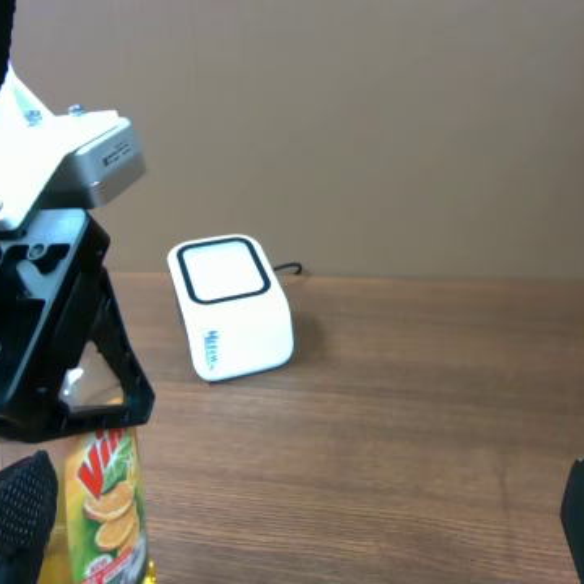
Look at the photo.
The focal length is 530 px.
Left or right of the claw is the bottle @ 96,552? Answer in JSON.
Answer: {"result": "left"}
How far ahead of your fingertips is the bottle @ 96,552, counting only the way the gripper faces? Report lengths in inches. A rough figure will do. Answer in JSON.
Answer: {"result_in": 3}
